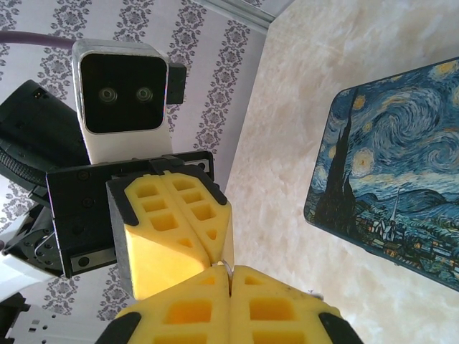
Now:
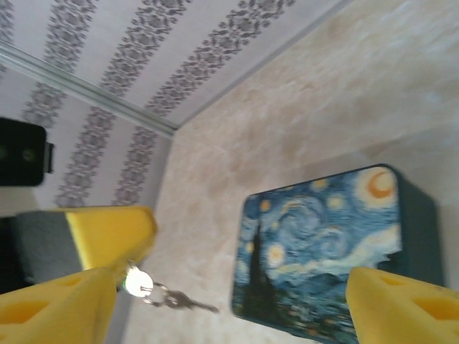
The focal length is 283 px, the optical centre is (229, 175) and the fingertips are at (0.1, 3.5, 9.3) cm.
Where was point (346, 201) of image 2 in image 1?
out of view
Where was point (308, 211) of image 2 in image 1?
[417, 108]
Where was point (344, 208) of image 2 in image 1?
out of view
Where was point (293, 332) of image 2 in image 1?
[369, 249]
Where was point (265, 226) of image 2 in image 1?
[354, 128]
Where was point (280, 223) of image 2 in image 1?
[374, 124]
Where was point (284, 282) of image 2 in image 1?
[367, 193]
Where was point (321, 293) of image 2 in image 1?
[413, 212]
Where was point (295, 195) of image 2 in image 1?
[403, 87]
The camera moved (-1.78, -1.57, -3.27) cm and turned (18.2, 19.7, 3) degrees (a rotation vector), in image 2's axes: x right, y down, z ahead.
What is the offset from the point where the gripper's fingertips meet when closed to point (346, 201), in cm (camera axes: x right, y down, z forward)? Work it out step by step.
Match in image 1: out of view, so can't triangulate
Depth by eye ≈ 22.2 cm
Right of the camera = (x - centre x) * depth / focal length = (346 - 229) * 22.2 / 283 = 9.2 cm
Down from the camera = (y - centre y) * depth / focal length = (201 - 175) * 22.2 / 283 = 2.0 cm
Offset = (right, down, depth) - fingertips = (9.2, 2.0, 22.2) - (0.1, 3.5, 9.3) = (9.1, -1.5, 12.9) cm
Would the fingertips close on that exact spot? no
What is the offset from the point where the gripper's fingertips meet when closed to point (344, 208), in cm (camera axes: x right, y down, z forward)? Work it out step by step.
Match in image 1: out of view, so can't triangulate
Depth by eye ≈ 22.1 cm
Right of the camera = (x - centre x) * depth / focal length = (344 - 229) * 22.1 / 283 = 9.0 cm
Down from the camera = (y - centre y) * depth / focal length = (208 - 175) * 22.1 / 283 = 2.6 cm
Offset = (right, down, depth) - fingertips = (9.0, 2.6, 22.1) - (0.1, 3.5, 9.3) = (8.9, -0.9, 12.8) cm
Would the fingertips close on that exact spot? no
